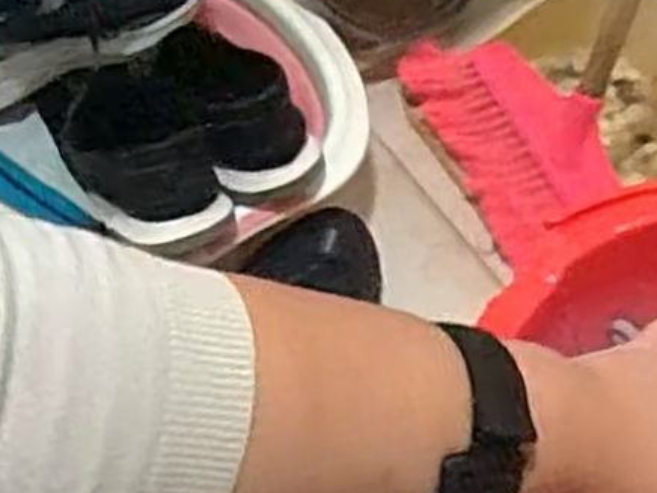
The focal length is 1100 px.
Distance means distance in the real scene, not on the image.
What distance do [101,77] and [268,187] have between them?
17.7cm

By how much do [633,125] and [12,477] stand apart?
902mm

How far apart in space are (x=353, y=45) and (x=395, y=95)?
76 mm

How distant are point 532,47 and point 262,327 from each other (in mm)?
813

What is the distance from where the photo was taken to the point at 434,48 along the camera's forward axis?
1.055 m

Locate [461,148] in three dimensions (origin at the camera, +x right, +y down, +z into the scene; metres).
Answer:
(0.122, -0.090, 1.025)

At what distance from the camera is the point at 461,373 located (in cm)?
38.4

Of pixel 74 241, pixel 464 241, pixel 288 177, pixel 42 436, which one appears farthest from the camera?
pixel 464 241

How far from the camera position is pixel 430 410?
373mm

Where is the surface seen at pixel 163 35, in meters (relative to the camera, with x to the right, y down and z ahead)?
(-0.140, -0.178, 0.918)

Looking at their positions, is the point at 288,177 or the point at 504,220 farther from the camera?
the point at 504,220

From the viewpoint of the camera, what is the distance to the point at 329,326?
0.376 metres

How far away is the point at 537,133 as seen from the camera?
958mm

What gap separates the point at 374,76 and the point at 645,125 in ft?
0.887

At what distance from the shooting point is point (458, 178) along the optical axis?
3.377 ft

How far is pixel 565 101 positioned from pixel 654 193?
1.159ft

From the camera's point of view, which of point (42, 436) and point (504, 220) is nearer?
point (42, 436)

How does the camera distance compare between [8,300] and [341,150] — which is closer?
[8,300]

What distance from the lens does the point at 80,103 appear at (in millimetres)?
906

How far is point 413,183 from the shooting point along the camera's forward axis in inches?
39.96

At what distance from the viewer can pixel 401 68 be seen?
106.8cm

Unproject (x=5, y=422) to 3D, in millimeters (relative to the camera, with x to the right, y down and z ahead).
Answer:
(-88, 48, 294)

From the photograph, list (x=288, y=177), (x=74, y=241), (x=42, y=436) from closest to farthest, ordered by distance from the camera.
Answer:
(x=42, y=436) → (x=74, y=241) → (x=288, y=177)
